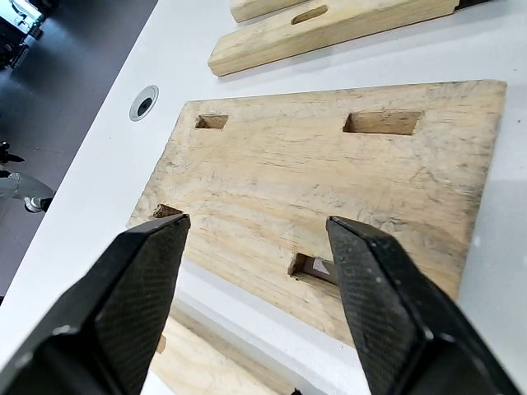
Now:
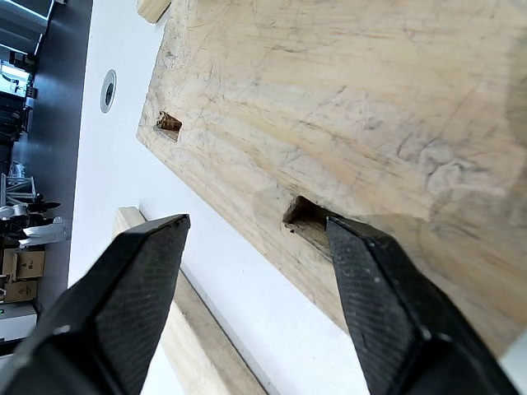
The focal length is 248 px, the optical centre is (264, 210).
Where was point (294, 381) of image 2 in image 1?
out of view
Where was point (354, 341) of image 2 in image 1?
on the gripper
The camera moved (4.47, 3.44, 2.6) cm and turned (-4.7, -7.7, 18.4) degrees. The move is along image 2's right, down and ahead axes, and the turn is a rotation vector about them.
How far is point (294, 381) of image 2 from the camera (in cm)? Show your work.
Same point in image 1: out of view, so can't triangulate
Estimated depth ≈ 12.2 cm
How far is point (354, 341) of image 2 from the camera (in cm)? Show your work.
Same point in image 1: it moves with the camera, so can't triangulate
Estimated depth ≈ 7.5 cm
